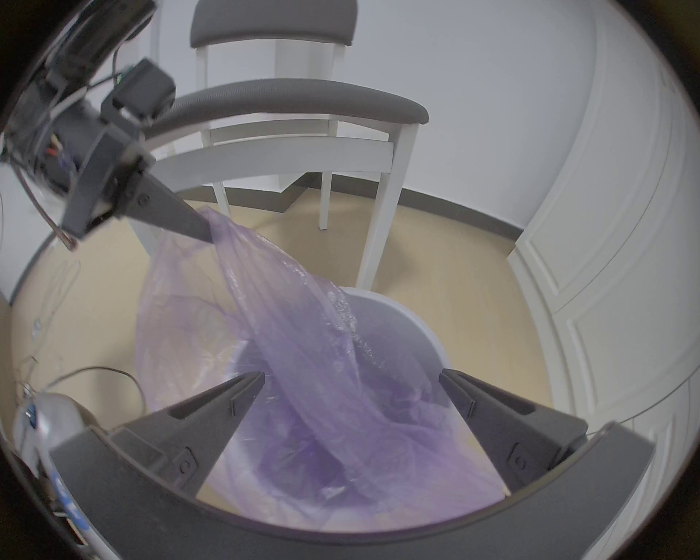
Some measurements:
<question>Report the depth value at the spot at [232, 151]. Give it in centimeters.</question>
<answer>15.1</answer>
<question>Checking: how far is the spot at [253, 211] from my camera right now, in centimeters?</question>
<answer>74.3</answer>
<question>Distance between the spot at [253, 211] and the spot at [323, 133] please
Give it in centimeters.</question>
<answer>47.7</answer>
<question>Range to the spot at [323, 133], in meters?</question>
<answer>0.436</answer>
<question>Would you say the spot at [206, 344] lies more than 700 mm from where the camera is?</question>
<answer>Nope</answer>
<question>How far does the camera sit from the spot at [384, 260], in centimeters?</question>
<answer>63.0</answer>
